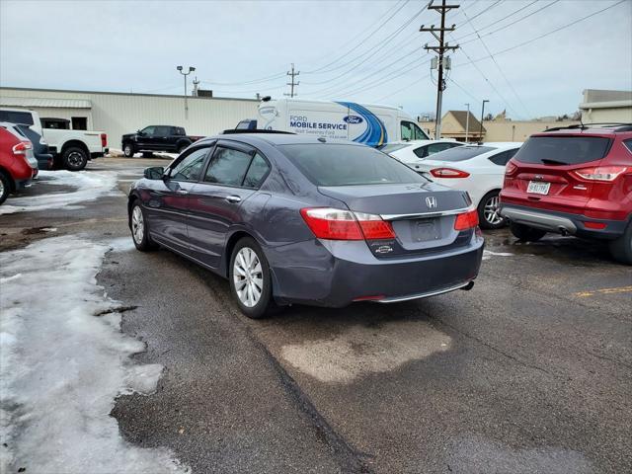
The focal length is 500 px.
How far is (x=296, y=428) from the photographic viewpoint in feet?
8.87

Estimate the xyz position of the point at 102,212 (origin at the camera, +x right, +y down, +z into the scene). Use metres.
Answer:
(-4.21, -0.48, 9.93)

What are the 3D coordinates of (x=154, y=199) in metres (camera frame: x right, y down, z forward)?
(-1.89, -0.43, 5.89)

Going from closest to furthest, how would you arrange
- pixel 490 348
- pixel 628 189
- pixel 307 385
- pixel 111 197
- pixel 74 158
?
1. pixel 307 385
2. pixel 490 348
3. pixel 628 189
4. pixel 111 197
5. pixel 74 158

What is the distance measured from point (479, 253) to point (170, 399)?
265cm

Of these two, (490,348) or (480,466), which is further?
(490,348)

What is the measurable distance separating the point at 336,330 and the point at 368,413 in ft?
4.06

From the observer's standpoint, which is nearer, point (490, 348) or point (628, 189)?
point (490, 348)

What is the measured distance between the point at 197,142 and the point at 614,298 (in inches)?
183

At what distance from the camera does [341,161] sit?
173 inches

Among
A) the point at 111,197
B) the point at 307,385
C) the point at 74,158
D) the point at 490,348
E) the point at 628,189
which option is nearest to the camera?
the point at 307,385

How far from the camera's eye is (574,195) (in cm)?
633

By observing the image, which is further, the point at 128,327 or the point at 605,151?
the point at 605,151

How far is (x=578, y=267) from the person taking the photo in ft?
21.3

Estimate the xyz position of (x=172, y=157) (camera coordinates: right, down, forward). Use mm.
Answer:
(-8872, -4908, 31172)

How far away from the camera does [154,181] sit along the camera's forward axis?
607cm

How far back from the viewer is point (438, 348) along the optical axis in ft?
12.4

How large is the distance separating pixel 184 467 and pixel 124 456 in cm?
30

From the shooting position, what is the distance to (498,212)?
764 centimetres

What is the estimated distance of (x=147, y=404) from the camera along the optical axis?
2891 mm

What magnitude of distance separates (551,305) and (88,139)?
1864cm

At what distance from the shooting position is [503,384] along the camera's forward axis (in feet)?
10.6

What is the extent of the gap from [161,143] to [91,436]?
28.4 m
